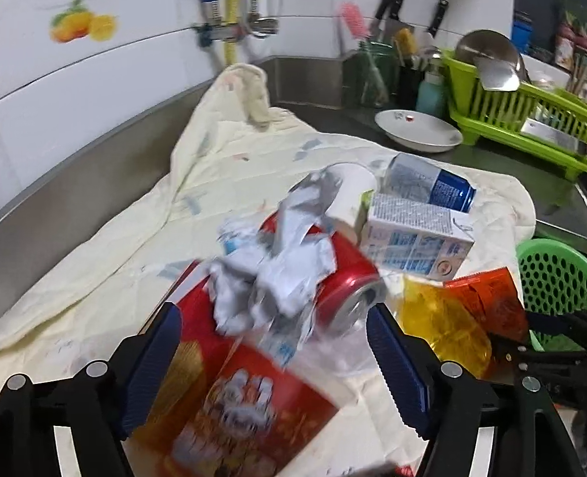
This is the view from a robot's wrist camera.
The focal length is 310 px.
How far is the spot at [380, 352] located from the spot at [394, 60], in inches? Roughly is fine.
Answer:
31
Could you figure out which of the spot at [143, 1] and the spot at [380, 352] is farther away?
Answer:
spot at [143, 1]
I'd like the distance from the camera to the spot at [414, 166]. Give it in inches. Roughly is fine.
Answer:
13
